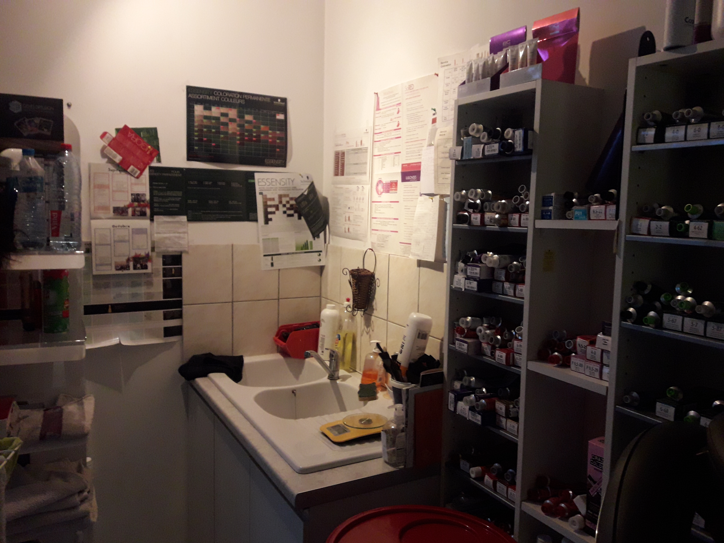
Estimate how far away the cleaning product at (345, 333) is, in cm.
237.1
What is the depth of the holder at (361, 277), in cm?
223.6
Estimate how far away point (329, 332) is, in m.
2.46
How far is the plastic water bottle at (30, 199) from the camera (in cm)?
182.5
